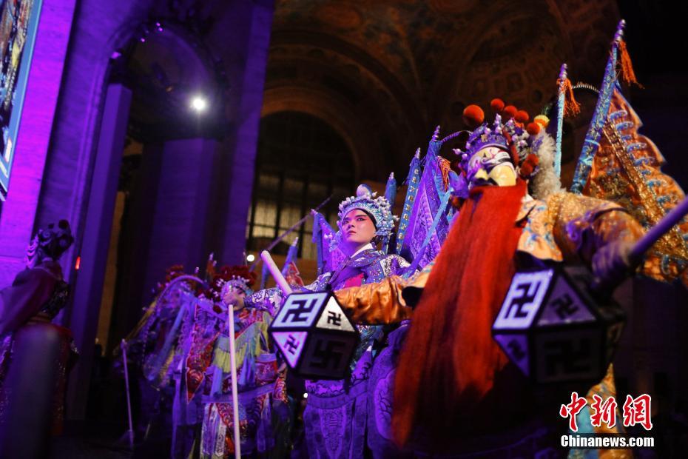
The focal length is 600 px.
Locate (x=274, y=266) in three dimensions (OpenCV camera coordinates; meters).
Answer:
(-0.34, 0.18, 2.91)

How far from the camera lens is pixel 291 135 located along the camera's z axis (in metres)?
20.0

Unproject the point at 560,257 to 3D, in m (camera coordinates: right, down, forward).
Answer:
(0.84, 0.11, 2.34)

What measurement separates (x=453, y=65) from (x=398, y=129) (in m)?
2.64

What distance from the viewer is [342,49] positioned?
59.7 ft

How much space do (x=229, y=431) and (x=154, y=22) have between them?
22.8ft

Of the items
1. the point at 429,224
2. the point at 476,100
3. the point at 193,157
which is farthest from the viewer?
the point at 476,100

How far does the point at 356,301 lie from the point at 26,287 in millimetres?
1933

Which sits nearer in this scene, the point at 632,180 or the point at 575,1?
the point at 632,180

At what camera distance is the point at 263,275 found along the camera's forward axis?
23.5ft

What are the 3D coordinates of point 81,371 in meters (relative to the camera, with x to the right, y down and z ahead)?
(-3.86, 2.08, 8.81)

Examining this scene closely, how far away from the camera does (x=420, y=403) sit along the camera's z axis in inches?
93.6

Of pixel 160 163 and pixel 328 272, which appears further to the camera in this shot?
pixel 160 163

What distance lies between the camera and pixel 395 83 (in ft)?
60.6

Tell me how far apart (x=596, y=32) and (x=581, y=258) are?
35.4 feet

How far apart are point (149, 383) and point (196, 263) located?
2912 mm

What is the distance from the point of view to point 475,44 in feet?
56.2

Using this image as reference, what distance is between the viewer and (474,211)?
2656mm

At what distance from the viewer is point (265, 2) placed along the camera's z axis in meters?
11.8

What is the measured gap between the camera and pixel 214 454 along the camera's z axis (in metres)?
5.53

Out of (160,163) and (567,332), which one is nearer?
(567,332)

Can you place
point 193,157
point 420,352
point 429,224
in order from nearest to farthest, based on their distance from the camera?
point 420,352 < point 429,224 < point 193,157

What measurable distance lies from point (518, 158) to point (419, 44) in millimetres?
16018
